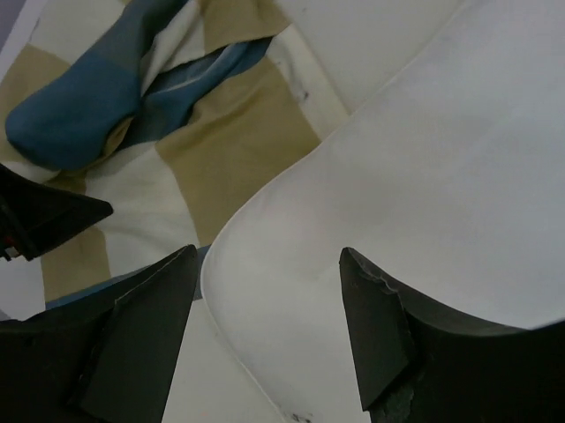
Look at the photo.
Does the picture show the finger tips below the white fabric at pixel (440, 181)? yes
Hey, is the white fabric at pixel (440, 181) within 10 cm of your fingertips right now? no
